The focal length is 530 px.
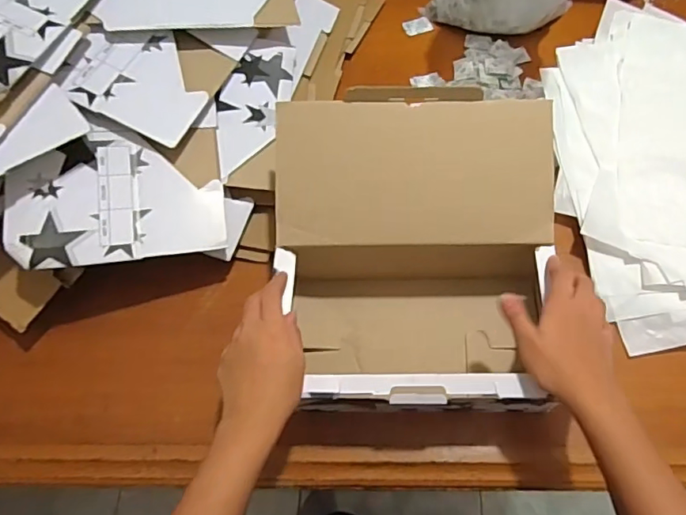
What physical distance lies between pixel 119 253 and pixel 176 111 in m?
0.17

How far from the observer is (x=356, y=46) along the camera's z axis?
0.76 m

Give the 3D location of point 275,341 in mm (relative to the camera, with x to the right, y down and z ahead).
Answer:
(-54, 70, 466)

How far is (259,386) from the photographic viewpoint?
0.45 meters

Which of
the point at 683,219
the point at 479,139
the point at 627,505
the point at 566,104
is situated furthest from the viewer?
the point at 566,104

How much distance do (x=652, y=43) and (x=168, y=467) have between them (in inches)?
31.40

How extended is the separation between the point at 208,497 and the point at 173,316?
27.1 centimetres

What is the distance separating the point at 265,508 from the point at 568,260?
39.97 inches

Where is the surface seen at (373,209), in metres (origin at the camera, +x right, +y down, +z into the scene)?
(0.034, -0.052, 0.553)

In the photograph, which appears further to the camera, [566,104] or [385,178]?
[566,104]

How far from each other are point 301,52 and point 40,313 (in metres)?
0.44

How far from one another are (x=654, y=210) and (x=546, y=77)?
22.6 cm

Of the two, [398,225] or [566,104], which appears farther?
[566,104]

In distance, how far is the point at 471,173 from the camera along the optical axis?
0.53m

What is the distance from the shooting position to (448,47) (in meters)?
0.75

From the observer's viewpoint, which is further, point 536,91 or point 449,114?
point 536,91

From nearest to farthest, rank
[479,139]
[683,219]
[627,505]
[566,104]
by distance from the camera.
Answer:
[627,505] < [479,139] < [683,219] < [566,104]

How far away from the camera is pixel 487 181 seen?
0.52 meters

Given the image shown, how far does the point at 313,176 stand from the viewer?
535mm

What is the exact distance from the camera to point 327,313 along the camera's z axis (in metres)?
0.61

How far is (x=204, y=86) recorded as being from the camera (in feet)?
2.05

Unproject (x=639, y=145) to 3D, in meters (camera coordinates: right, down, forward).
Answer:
(0.380, -0.143, 0.623)

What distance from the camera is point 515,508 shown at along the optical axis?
1.17m
